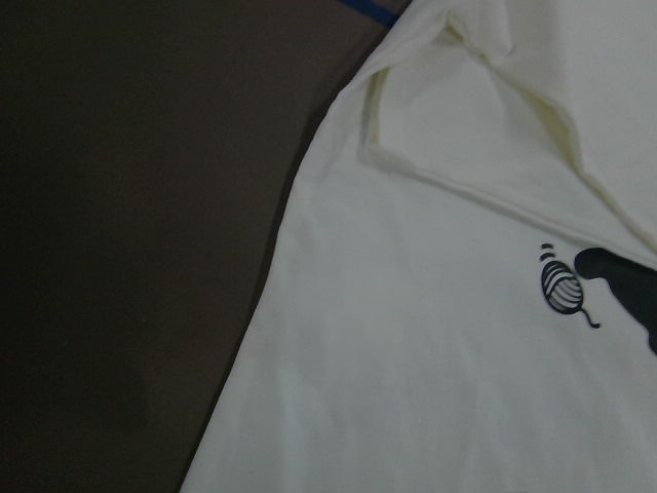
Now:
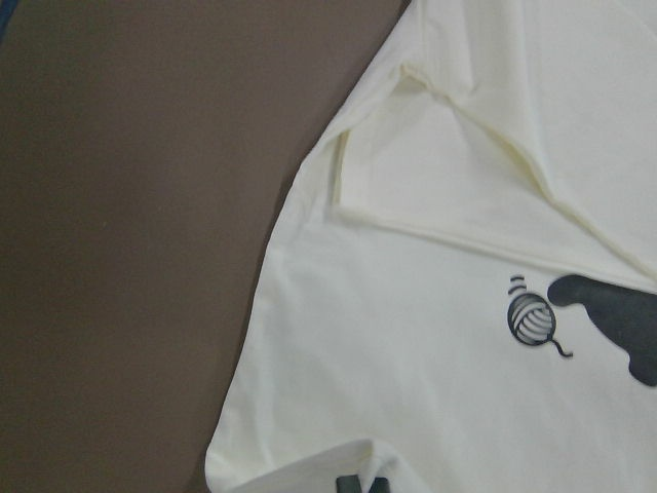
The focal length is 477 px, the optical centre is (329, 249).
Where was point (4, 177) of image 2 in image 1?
out of view
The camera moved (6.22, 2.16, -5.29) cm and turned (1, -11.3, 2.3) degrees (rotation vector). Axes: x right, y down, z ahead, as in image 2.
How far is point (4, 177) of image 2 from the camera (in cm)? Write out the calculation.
Same point in image 1: out of view, so can't triangulate
Depth by eye: about 25.1 cm
